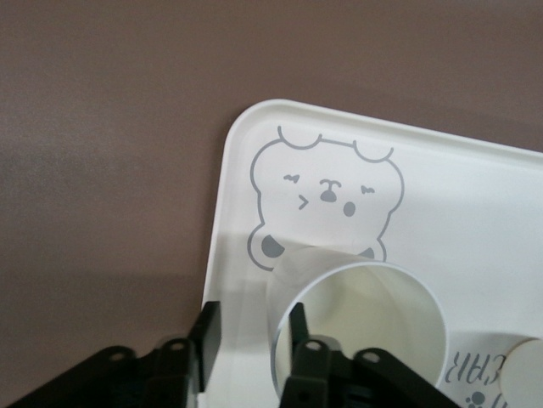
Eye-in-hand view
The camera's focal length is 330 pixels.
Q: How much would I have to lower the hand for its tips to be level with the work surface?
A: 4.7 cm
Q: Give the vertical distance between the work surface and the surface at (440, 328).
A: 7.9 cm
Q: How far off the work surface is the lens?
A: 20.6 cm
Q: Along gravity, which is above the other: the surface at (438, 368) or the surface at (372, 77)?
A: the surface at (438, 368)
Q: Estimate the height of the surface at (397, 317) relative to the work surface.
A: 5.1 cm
